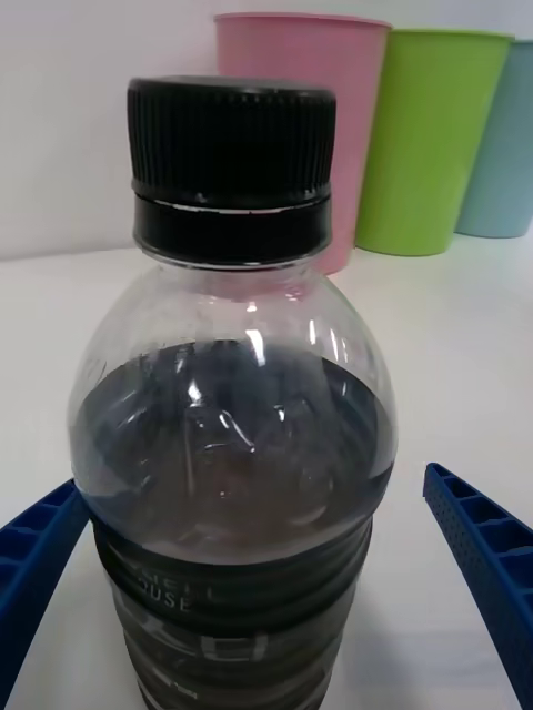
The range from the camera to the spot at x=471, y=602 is 17.6 cm.
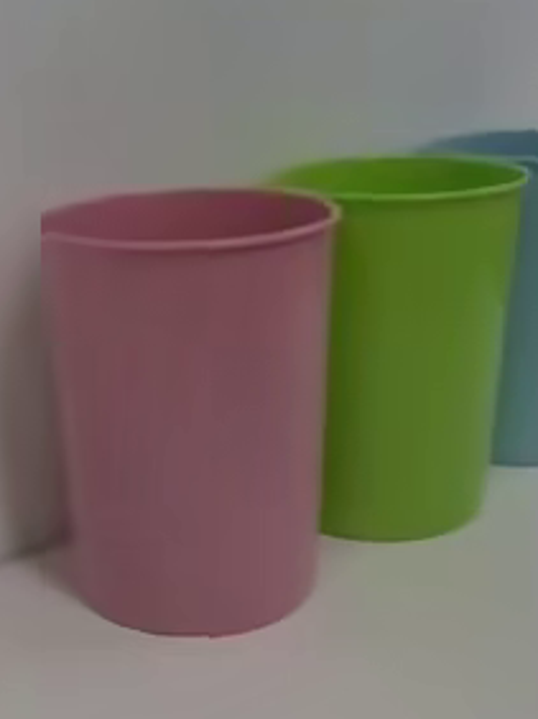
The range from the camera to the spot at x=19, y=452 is 62.6 cm.
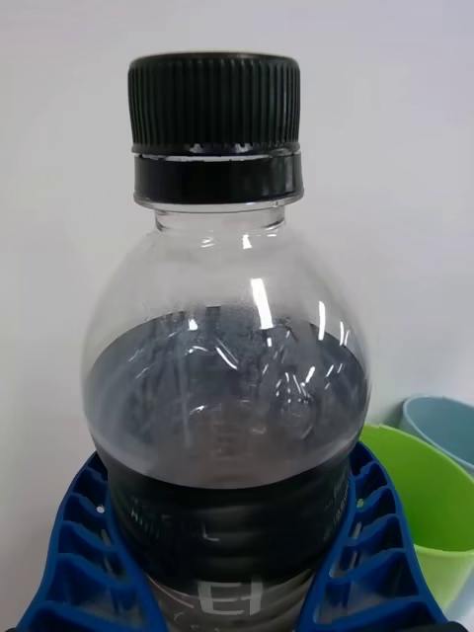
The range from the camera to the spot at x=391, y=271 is 38.2 cm.
